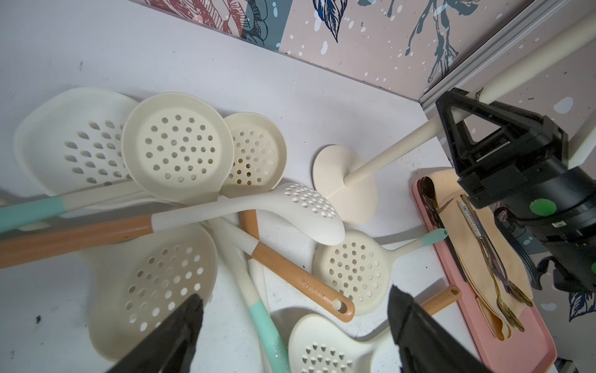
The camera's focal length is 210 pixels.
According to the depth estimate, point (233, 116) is 26.1 centimetres from the camera.
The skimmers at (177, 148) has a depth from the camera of 22.0 centimetres.
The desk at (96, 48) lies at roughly 27.2 centimetres from the camera.
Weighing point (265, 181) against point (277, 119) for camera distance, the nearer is point (265, 181).
